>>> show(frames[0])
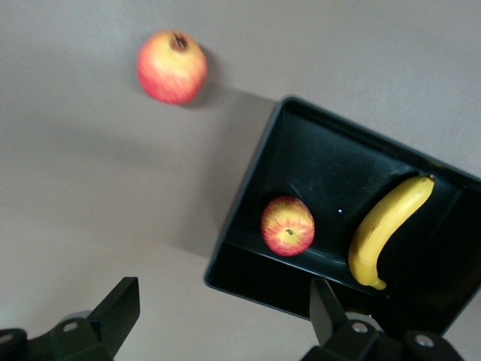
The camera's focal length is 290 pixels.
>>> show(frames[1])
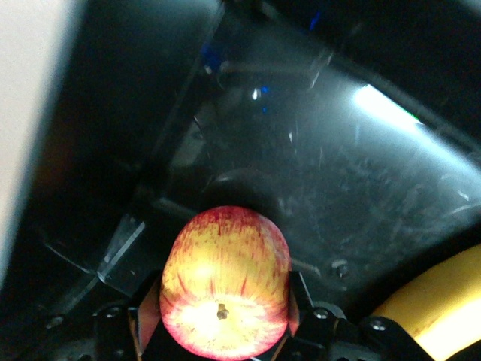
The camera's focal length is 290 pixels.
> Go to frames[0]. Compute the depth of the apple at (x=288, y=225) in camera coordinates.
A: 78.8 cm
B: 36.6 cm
B
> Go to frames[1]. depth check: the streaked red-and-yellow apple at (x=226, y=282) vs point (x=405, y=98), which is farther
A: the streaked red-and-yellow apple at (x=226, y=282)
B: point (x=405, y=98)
B
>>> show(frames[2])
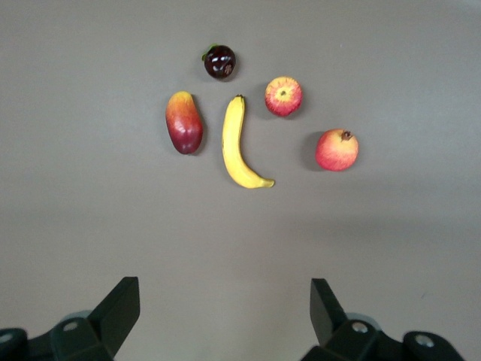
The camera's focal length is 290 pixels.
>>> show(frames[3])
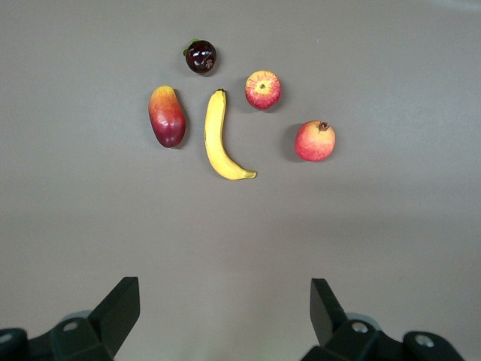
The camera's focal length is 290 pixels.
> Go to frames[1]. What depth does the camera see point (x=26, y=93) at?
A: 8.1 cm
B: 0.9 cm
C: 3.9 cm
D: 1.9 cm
A
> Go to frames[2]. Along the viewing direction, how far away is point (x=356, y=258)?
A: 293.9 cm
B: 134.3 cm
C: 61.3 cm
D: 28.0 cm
C
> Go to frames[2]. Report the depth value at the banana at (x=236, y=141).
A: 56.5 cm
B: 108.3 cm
A
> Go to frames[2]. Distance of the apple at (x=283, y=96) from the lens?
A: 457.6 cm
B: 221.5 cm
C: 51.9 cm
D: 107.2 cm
C
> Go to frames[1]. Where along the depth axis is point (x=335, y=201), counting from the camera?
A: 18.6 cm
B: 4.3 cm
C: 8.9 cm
A
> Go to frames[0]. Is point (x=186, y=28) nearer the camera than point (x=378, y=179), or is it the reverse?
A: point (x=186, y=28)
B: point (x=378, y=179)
A
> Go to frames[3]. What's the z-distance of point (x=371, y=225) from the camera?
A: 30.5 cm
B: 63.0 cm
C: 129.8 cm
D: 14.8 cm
B
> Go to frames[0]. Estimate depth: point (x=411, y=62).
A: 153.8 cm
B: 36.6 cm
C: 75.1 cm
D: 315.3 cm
B
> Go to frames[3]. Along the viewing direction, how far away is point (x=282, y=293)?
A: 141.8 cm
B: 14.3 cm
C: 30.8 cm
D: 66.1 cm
D
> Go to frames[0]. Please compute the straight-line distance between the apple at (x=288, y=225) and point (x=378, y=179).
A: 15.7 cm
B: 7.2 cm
A
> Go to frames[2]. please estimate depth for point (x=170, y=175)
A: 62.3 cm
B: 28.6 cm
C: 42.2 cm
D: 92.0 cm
A
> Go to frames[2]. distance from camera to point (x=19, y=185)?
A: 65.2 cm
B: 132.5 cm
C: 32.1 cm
A
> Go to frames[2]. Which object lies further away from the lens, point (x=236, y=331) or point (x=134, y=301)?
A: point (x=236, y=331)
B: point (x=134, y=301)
A
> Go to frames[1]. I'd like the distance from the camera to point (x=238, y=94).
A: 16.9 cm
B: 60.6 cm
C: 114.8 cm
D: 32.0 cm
A
